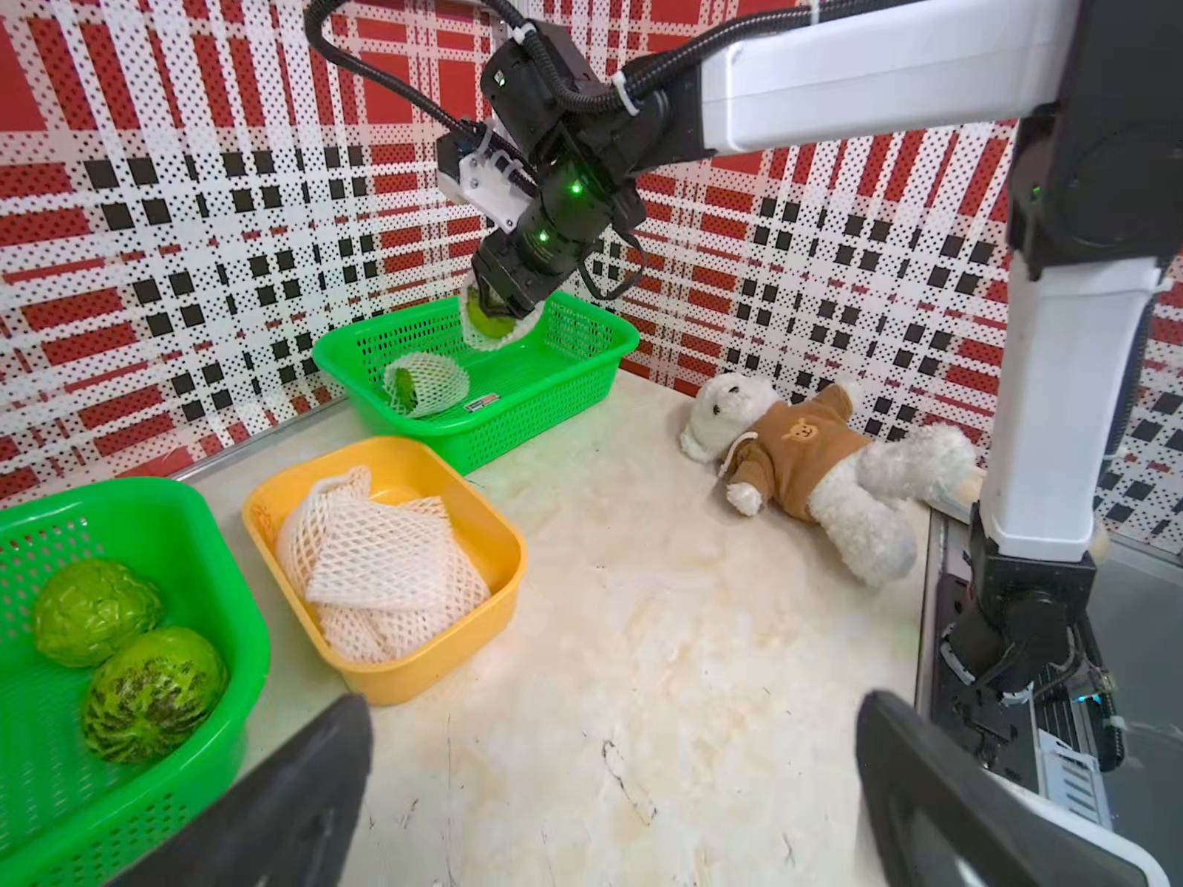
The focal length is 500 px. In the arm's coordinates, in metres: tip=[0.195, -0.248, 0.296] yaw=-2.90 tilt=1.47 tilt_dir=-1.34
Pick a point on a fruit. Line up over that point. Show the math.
Fruit: at (99, 605)
Where the gripper would land: below the picture
Gap right in the picture ≈ -0.344 m
Gap up in the picture ≈ 0.181 m
Picture right, in the arm's axes = (cos(yaw), sin(yaw)) = (cos(-2.90), sin(-2.90)) = (-0.971, -0.239)
Picture up, in the arm's axes = (-sin(yaw), cos(yaw)) = (0.239, -0.971)
Move = gap right * picture right + gap up * picture up = -0.344 * (-0.971, -0.239) + 0.181 * (0.239, -0.971) = (0.377, -0.094) m
Target = tip + move = (0.195, -0.248) + (0.377, -0.094) = (0.572, -0.342) m
Distance to move = sqrt(0.377^2 + (-0.094)^2) = 0.389 m
Already lined up (within 0.02 m)? 0.389 >= 0.02, so no
